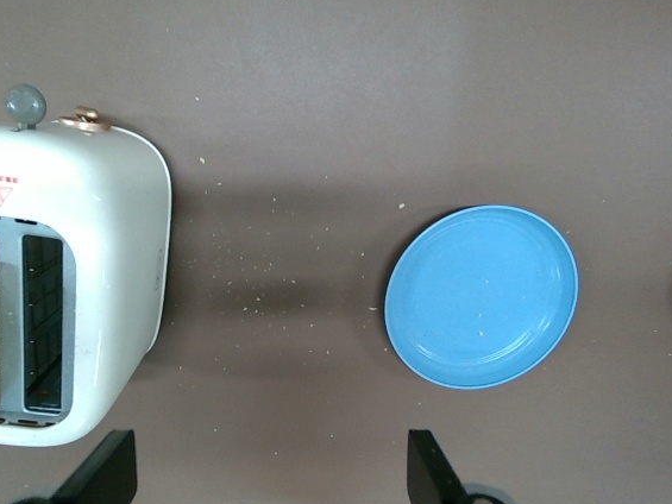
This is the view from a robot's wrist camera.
Prompt: I need to line up with the white toaster at (96, 272). How far sideways in mm? Positive means right.
Response: -121

Prompt: Should the gripper go up or down in the onboard camera view so it's aimed squarely at the white toaster at (96, 272)?
Response: up

Prompt: How far must you still advance to be level with the white toaster at (96, 272) in mm?
Response: 133

